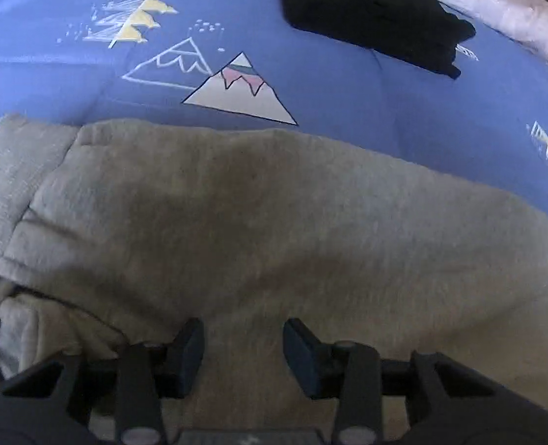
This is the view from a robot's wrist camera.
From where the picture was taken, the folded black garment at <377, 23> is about 37.0cm away.
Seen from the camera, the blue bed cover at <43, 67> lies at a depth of 24.6cm.
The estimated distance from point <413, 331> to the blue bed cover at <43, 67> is 32.9cm.
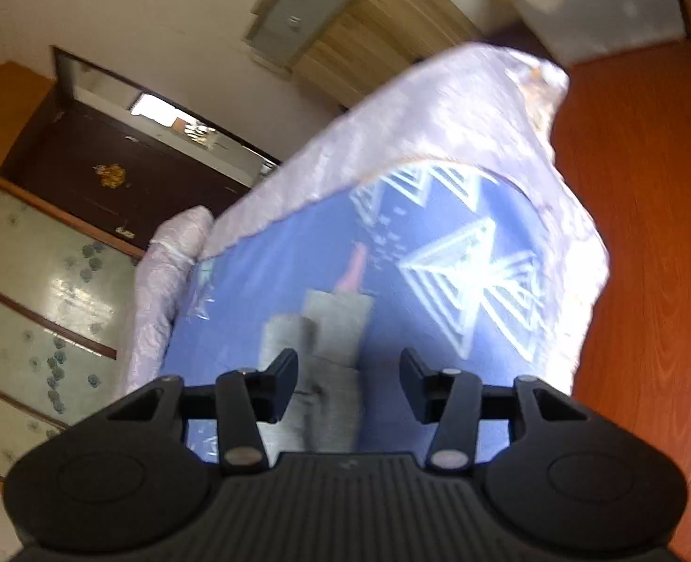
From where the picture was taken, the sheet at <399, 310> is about 21.7cm away.
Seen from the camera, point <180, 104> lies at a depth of 170.7cm.
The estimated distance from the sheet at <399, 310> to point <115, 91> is 317.0cm.
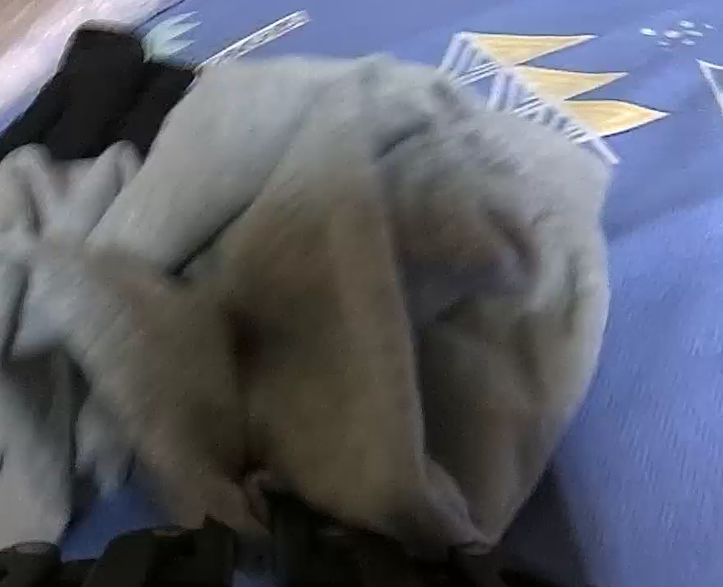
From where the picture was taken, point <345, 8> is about 38.4cm away.
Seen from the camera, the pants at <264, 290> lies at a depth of 11.8cm.
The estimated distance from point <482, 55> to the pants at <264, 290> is 20.2cm.
